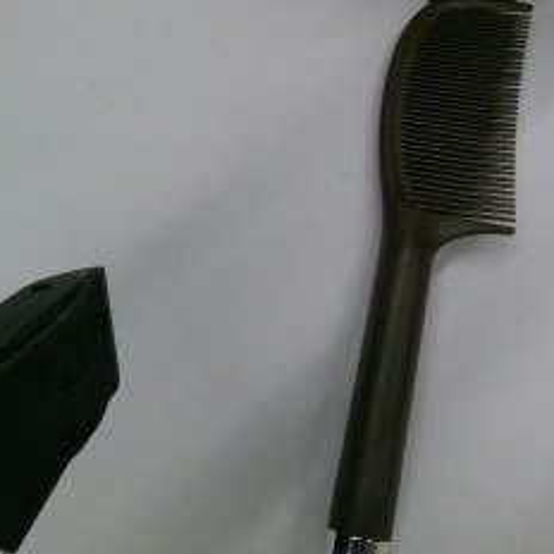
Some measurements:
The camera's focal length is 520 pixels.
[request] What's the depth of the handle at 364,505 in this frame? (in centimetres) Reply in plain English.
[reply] The distance from the camera to the handle at 364,505 is 14.6 cm.
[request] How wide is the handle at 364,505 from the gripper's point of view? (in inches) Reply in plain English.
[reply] In reality, the handle at 364,505 is 0.7 in wide.
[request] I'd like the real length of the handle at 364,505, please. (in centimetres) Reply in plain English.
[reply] The physical length of the handle at 364,505 comes to roughly 9.5 cm.
